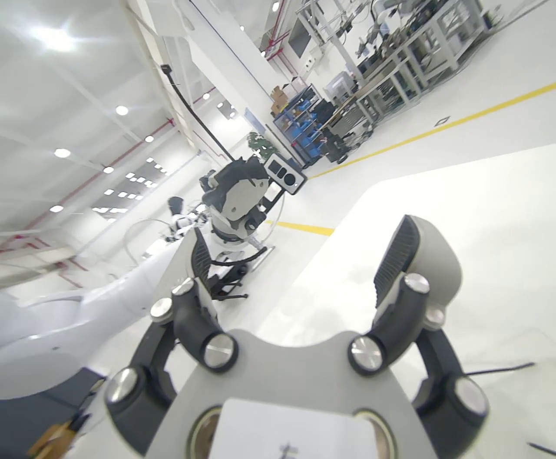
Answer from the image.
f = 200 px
* **the thin black strip seen at (500,370) z-depth:** 0.18 metres
* **3D distance between pixel (420,90) and the thin black strip seen at (500,370):** 4.12 metres
* **point-to-point distance pixel (443,97)–pixel (436,69):** 0.76 metres
* **pixel (321,266) depth value:** 0.51 metres
* **shallower of pixel (443,97) and pixel (381,326):** Pixel (381,326)
* **farther of pixel (436,69) and pixel (402,110):** Pixel (402,110)
